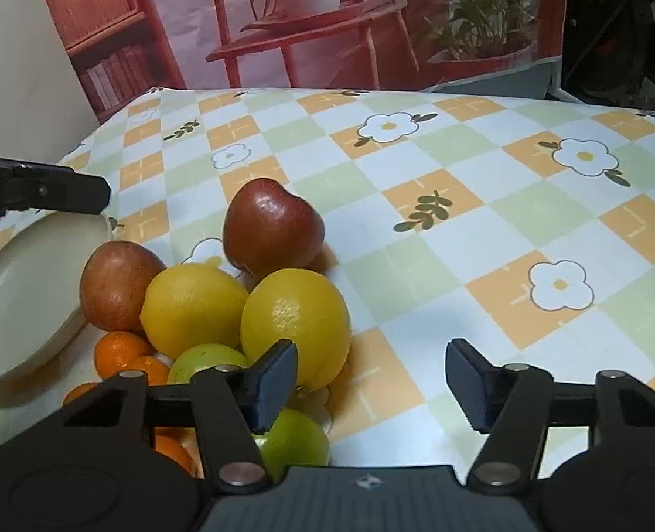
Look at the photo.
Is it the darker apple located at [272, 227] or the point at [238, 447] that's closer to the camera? The point at [238, 447].
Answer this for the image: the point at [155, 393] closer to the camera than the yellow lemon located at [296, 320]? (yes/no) Yes.
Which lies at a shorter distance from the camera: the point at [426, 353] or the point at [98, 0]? The point at [426, 353].
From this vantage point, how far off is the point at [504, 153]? 32.4 cm.
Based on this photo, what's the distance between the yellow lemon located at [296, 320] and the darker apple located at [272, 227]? 6.9 cm.
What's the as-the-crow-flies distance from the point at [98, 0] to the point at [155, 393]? 87.3 cm.
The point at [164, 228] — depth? 35.5 cm.
